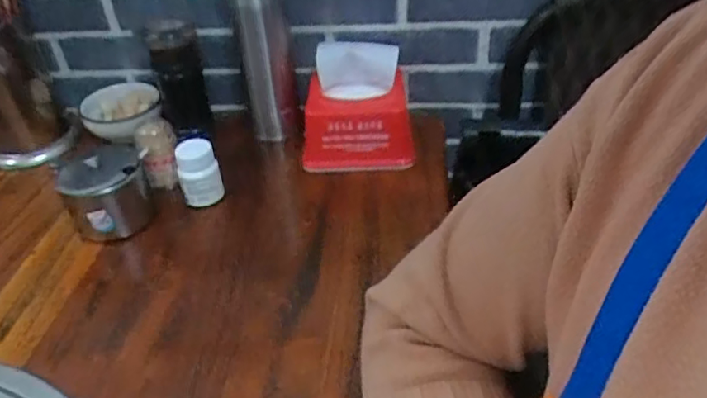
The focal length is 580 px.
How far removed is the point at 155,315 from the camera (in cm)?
49.8

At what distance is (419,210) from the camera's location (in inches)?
23.70

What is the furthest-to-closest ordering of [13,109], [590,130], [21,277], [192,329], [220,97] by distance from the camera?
[220,97]
[13,109]
[21,277]
[192,329]
[590,130]

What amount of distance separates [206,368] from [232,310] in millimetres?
61

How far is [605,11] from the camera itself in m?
0.63

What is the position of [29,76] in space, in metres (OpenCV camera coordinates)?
(-0.403, -0.153, 0.720)

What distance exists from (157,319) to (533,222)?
338 mm

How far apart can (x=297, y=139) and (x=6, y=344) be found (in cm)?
37.2

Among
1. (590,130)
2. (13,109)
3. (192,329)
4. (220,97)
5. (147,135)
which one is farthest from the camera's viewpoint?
(220,97)

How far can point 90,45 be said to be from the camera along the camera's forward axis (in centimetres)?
72.7

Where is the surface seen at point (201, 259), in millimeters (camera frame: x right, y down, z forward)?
(-144, 58, 551)

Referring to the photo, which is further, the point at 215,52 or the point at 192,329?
the point at 215,52

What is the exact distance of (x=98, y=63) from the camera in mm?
734

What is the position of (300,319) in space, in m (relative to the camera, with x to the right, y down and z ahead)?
(-0.045, 0.101, 0.485)

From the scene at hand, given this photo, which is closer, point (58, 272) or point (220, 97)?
point (58, 272)

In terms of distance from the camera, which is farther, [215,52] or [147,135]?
[215,52]

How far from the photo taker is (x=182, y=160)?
58.7 centimetres

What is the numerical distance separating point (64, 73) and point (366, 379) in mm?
603

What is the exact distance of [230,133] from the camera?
81.2 cm

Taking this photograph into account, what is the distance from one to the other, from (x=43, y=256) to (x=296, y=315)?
0.27 metres

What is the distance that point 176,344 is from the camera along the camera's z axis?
470 millimetres

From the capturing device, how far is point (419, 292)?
1.172 ft

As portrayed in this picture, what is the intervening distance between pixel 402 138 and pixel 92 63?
0.41 m
